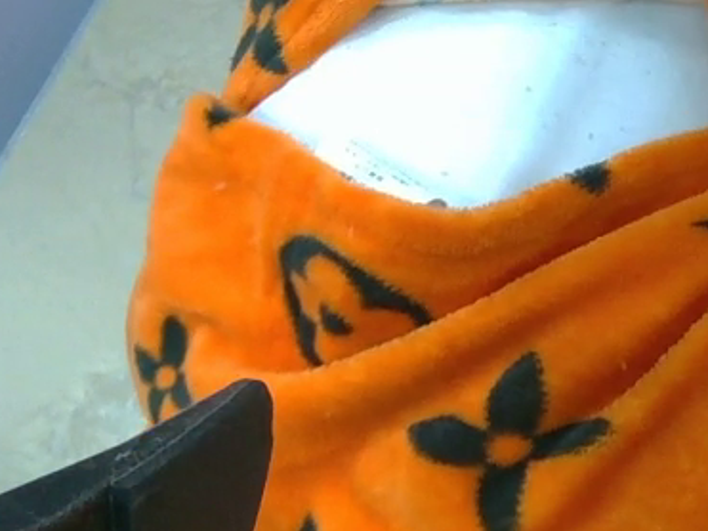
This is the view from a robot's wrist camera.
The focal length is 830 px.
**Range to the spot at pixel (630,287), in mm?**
Roughly 217 millimeters from the viewpoint.

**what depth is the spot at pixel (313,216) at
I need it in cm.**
About 24.8 centimeters.

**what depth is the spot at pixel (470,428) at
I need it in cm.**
Close to 22.6 centimeters.

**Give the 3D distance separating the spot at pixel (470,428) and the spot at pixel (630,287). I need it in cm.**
I'd say 5.9 centimeters.

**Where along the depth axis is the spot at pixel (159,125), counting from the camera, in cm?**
I'd say 55.8 centimeters.

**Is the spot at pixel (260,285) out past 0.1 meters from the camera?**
Yes

